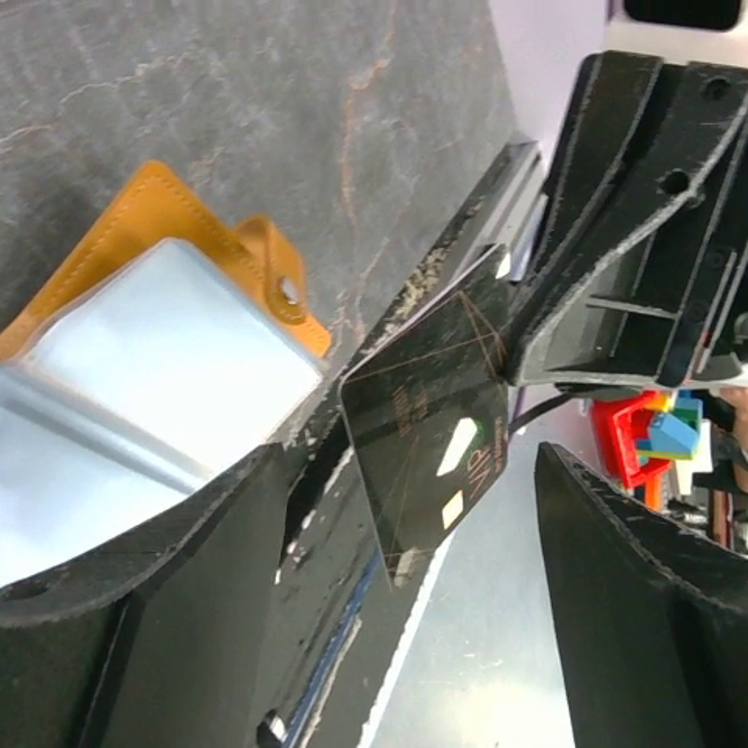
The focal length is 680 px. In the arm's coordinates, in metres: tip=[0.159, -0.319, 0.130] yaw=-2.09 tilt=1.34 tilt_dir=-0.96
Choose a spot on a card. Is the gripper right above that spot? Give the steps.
Card: pixel (429, 413)
Going straight down, the gripper lands at: (404, 460)
Gap right in the image ~ 0.002 m
Gap up in the image ~ 0.011 m
Image right, in the arm's axes = (cos(yaw), sin(yaw)) = (cos(-2.09), sin(-2.09)) = (-0.496, -0.868)
Image up, in the arm's axes = (-sin(yaw), cos(yaw)) = (0.868, -0.496)
Move = gap right * image right + gap up * image up = 0.002 * (-0.496, -0.868) + 0.011 * (0.868, -0.496) = (0.009, -0.007) m
New position = tip + move = (0.159, -0.319) + (0.009, -0.007) = (0.168, -0.326) m
Distance to move = sqrt(0.009**2 + (-0.007)**2) = 0.011 m
Lined up (within 0.02 m)? 0.011 < 0.02, so yes
